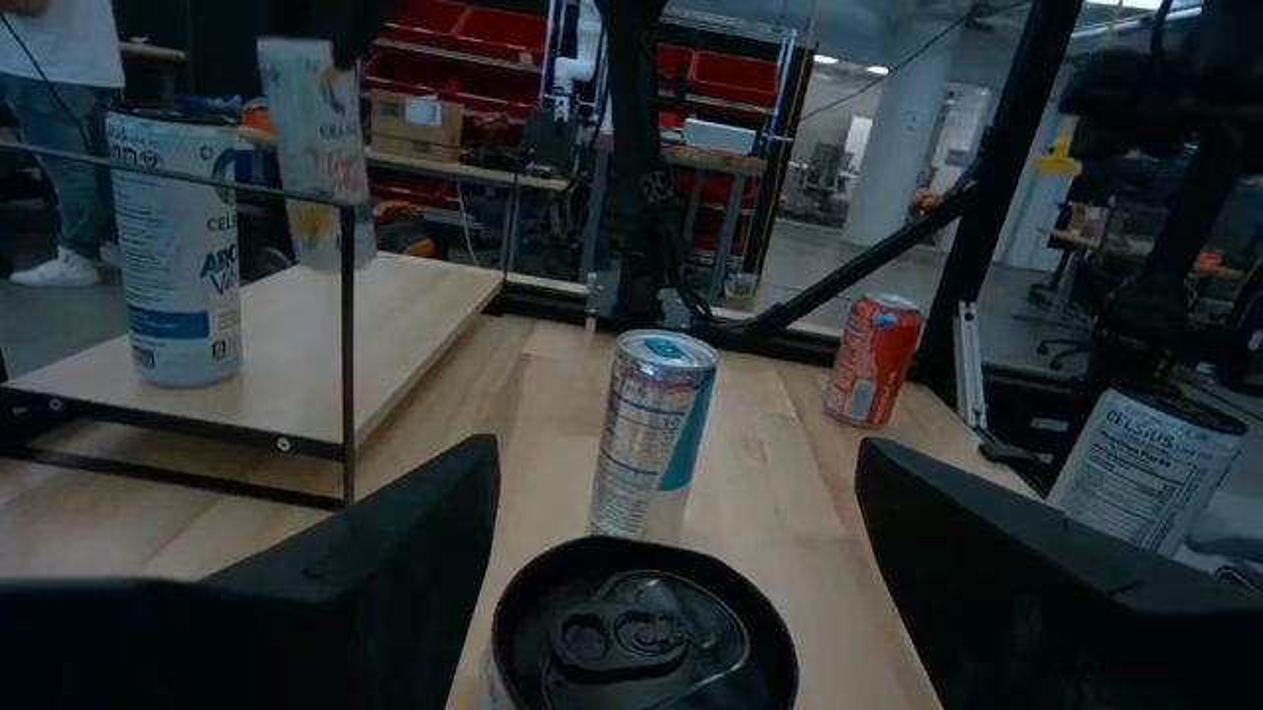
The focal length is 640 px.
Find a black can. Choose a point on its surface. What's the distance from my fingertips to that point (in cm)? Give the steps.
Where the fingertips would meet: at (695, 473), depth ≈ 11.0 cm
Black can: at (634, 628), depth ≈ 11.6 cm
Forward = object depth − fingertip depth = 11.6 − 11.0 = 0.6 cm
Right of the fingertips ≈ -1.0 cm
Down from the fingertips ≈ 2.9 cm
Distance = √(forward² + right² + down²) = √(0.6² + (-1.0)² + 2.9²) = 3.1 cm
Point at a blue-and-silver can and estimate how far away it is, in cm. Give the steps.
Location: (664, 361)
Edge pixels: (604, 428), (700, 444)
Size in the image = √((700 − 604)² + (444 − 428)²) = 97 px
True size ≈ 5.0 cm
Distance from the camera = focal length × true size ÷ size in the image = 640 × 5.0 ÷ 97 = 33.0 cm
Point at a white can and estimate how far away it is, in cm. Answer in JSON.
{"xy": [1151, 460], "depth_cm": 29.4}
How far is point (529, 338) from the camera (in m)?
0.690
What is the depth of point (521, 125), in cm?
310.0
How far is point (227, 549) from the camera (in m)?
0.325
